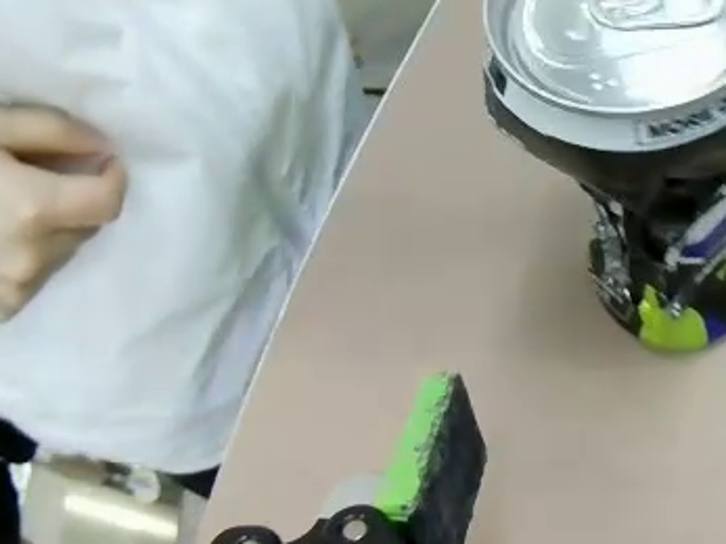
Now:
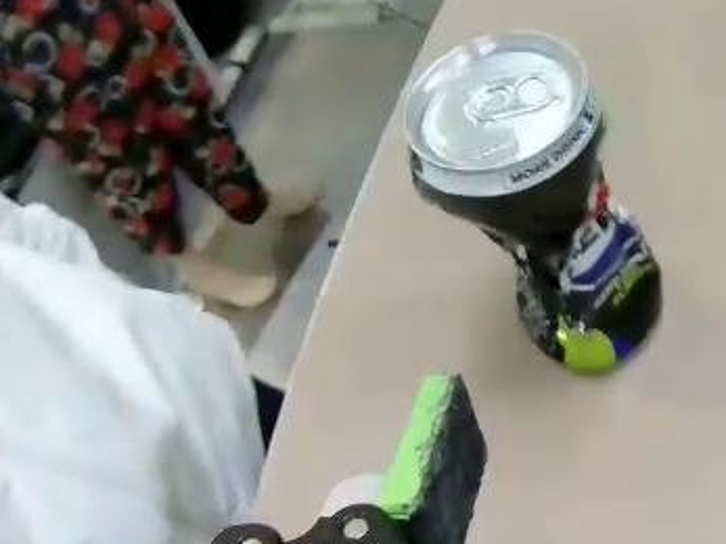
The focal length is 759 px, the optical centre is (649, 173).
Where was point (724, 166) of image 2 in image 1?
out of view
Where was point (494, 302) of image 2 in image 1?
[564, 241]
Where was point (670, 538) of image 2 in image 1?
out of view
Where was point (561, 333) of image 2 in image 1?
[645, 305]
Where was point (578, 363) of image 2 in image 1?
[658, 340]
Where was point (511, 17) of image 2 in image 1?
out of view
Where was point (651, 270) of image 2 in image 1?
out of view
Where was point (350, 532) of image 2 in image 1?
on the gripper
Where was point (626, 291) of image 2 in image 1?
out of view
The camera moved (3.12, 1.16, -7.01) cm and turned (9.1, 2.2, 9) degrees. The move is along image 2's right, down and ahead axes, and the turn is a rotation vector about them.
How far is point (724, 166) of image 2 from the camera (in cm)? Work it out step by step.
Match in image 1: out of view, so can't triangulate
Depth ≈ 34.3 cm
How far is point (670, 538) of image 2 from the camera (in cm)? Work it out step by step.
Match in image 1: out of view, so can't triangulate
Depth ≈ 24.2 cm
